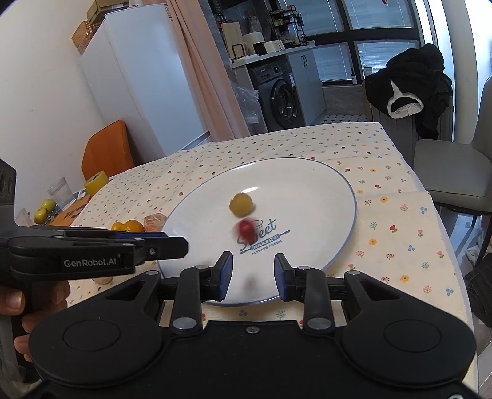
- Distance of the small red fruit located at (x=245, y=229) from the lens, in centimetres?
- 23.0 centimetres.
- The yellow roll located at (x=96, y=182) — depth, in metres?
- 0.550 metres.
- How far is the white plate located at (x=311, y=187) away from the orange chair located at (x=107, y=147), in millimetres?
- 1249 millimetres.
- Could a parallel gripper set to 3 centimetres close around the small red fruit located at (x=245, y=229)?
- Yep.
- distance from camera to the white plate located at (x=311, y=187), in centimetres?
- 25.3 centimetres.
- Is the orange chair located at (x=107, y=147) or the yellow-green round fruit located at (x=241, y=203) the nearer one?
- The yellow-green round fruit.
